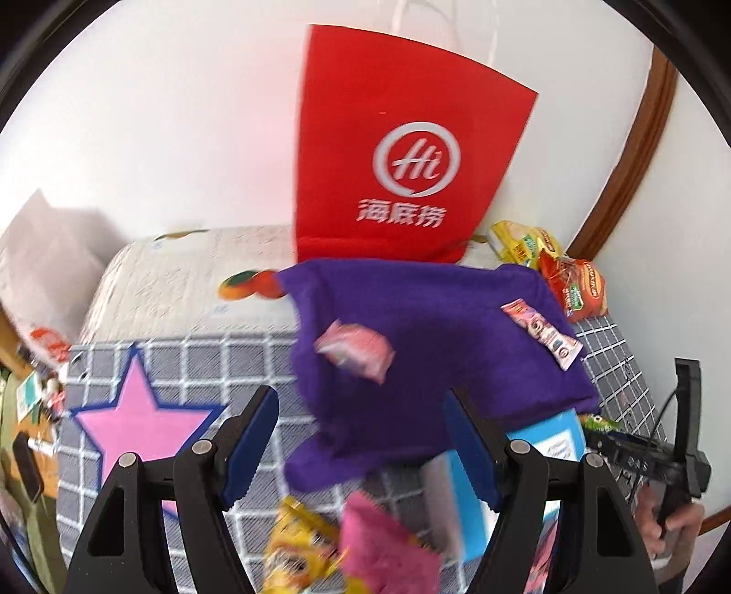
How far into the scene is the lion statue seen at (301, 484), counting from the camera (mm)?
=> can't see any lion statue
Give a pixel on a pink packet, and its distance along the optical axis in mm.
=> (357, 349), 242 millimetres
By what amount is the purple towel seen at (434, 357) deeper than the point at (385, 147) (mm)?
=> 68 millimetres
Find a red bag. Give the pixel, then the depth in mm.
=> (402, 151), 223 millimetres
